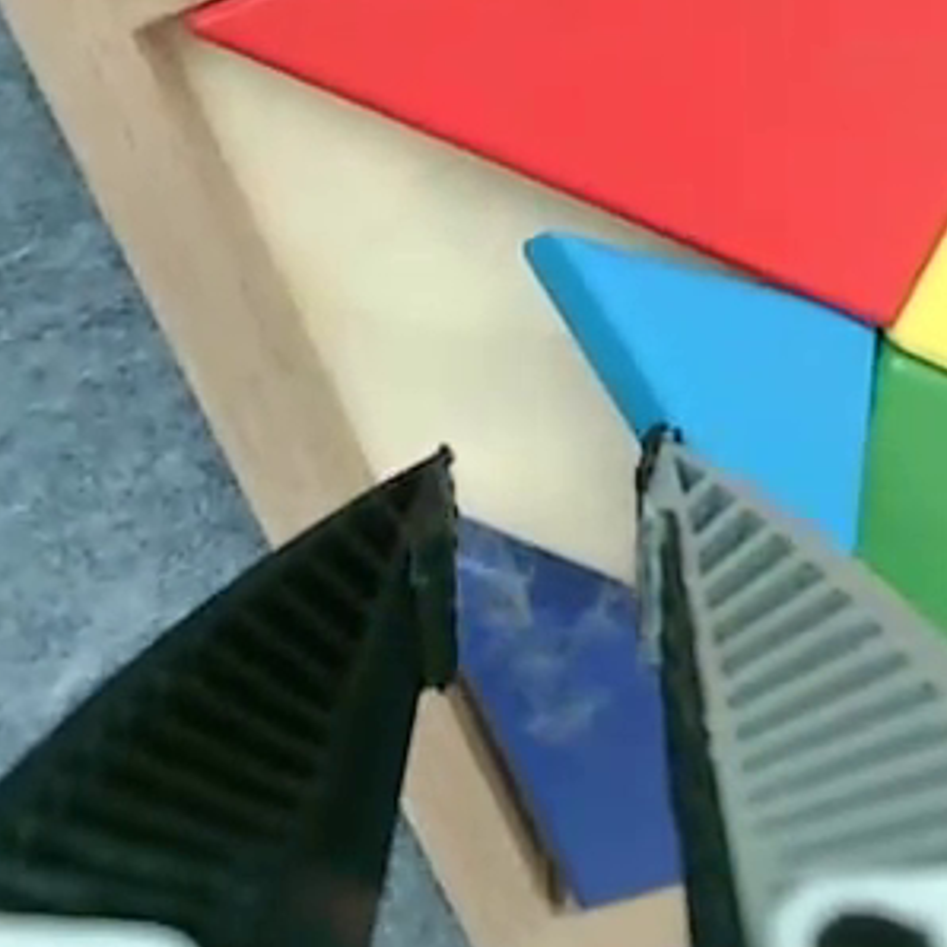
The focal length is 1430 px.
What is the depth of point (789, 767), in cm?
9.1
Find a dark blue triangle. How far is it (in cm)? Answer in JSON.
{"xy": [589, 729], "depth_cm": 14.8}
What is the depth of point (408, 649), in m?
0.115
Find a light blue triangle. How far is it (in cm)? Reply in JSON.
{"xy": [738, 367], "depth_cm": 13.1}
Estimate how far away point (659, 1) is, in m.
0.122
